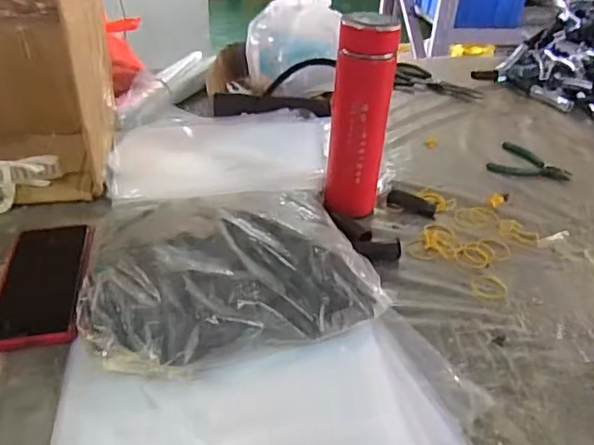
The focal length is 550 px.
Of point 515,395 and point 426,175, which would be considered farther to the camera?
point 426,175

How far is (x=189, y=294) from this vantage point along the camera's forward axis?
1.508 ft

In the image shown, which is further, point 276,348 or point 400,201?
point 400,201

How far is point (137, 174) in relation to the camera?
2.294 feet

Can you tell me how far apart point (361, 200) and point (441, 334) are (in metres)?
0.205

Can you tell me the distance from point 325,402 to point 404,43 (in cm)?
229.4

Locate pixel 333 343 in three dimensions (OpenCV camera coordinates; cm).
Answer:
(3.3, 11.0, 49.4)

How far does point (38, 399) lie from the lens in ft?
1.472

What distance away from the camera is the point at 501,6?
216.0 centimetres

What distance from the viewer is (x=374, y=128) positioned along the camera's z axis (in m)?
0.614

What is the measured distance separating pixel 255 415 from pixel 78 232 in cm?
31.1

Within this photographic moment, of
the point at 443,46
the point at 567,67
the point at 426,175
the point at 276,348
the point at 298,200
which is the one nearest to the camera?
the point at 276,348

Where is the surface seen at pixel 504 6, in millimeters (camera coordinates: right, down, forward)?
(832, -866, 2156)

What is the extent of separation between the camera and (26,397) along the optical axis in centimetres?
44.9

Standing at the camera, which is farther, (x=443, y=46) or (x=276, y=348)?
(x=443, y=46)

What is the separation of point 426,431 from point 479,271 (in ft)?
0.749

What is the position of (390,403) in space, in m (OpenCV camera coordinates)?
(0.077, 0.149, 0.445)

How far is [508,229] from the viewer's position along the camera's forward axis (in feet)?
2.185

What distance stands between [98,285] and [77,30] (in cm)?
28.8

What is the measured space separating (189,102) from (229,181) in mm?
296

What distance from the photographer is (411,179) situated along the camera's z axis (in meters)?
0.764

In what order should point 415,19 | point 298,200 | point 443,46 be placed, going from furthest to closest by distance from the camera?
point 415,19 > point 443,46 > point 298,200

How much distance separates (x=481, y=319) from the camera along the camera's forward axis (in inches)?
21.32
